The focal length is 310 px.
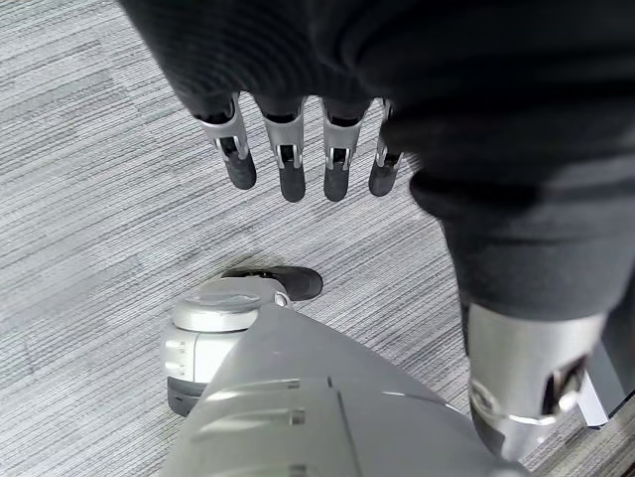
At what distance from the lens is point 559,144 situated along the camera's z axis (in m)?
0.05

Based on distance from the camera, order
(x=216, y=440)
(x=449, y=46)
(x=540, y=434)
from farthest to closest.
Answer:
1. (x=216, y=440)
2. (x=540, y=434)
3. (x=449, y=46)

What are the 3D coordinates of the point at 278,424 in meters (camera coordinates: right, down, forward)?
(-0.018, 0.064, 0.119)

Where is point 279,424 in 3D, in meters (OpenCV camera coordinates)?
(-0.017, 0.064, 0.119)

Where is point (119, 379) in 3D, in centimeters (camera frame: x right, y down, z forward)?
(-34.0, 20.3, 51.8)

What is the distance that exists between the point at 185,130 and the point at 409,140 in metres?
0.58

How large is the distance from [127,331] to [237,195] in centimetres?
29.3

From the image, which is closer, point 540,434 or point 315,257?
point 540,434

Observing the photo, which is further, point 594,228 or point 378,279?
point 378,279

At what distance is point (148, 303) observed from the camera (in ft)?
1.73

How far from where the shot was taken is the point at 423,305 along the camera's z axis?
0.62 metres

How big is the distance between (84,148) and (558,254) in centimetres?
65.6

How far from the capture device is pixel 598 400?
577 mm

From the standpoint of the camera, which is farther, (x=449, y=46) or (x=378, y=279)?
(x=378, y=279)

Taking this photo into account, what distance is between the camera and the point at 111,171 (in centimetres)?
51.9

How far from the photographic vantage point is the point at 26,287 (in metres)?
0.49

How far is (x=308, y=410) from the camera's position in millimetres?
125

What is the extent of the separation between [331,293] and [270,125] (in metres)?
0.47

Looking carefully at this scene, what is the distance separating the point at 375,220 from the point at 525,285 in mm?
559

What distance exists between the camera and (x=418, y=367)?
0.61 m

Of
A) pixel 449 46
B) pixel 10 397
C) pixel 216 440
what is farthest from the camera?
pixel 10 397

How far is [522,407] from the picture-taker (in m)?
0.08

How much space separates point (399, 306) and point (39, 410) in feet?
2.07
